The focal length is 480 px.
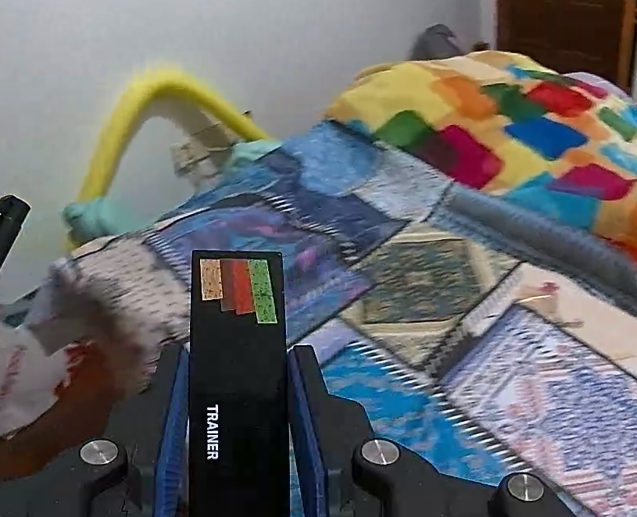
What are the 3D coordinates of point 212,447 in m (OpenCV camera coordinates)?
(-0.024, 0.045, 0.106)

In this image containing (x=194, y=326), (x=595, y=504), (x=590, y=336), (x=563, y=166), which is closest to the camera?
(x=194, y=326)

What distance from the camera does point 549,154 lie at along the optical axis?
797 millimetres

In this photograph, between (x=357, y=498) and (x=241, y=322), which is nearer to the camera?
(x=357, y=498)

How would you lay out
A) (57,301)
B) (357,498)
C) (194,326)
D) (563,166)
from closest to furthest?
(357,498) → (194,326) → (57,301) → (563,166)

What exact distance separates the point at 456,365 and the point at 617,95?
1.059 m

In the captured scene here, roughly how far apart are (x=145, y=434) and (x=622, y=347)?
56.3cm

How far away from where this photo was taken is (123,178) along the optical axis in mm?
1265

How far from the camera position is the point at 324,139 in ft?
3.031

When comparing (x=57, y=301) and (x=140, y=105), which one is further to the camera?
(x=140, y=105)

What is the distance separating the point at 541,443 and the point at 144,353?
42.1cm

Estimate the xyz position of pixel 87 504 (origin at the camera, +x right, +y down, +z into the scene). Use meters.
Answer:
(-0.034, 0.039, 0.061)

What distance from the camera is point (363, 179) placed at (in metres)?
0.880

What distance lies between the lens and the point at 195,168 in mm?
1461

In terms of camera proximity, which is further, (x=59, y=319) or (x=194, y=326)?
(x=59, y=319)

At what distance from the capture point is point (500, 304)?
548 mm

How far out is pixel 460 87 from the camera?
92.0 cm

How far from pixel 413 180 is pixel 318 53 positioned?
1065 millimetres

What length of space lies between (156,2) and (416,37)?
1.455 metres

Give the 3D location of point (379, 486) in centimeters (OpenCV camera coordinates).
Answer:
(1.2, 3.9, 7.5)

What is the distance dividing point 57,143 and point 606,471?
1.276 metres

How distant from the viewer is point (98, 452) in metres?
0.071

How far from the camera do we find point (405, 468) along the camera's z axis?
7.8cm
